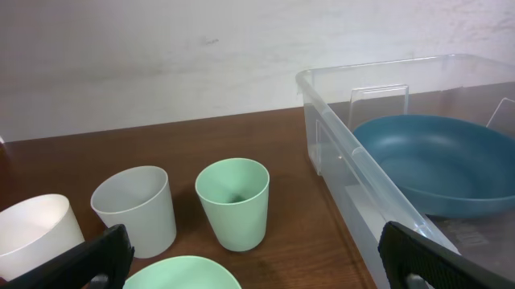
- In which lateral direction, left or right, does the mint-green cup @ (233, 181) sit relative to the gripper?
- Left.
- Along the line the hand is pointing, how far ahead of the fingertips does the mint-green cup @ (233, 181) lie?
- ~193 mm.
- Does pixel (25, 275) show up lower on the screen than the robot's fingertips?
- Yes.
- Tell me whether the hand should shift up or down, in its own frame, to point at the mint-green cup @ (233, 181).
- Down.
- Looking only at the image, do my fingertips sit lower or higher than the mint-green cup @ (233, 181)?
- Lower.
